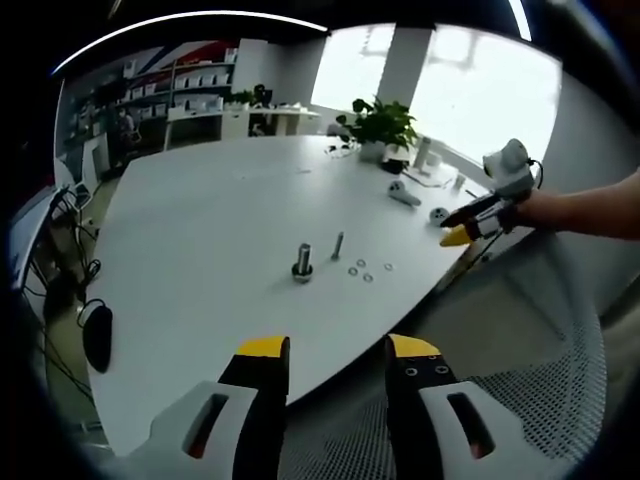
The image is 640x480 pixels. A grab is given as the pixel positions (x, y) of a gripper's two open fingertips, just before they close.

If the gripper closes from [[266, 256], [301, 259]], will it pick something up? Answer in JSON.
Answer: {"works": false, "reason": "finger_hits_object"}

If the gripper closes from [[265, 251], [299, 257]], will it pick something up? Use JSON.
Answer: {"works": false, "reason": "finger_hits_object"}

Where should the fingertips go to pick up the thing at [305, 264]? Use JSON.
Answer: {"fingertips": [[290, 253], [316, 270]]}

